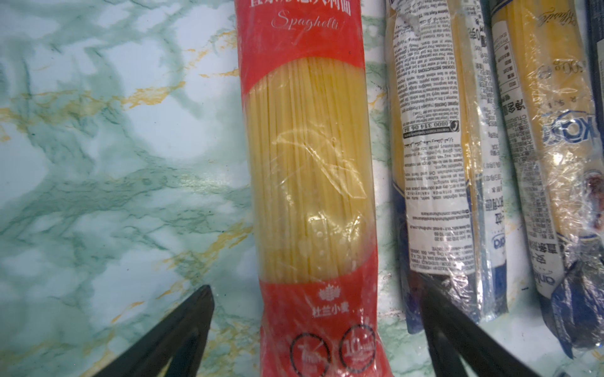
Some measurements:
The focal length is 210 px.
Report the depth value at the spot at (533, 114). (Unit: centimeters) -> 16.4
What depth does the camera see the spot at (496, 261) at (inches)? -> 5.5
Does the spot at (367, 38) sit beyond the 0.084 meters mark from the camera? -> yes
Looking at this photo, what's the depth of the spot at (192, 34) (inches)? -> 5.5
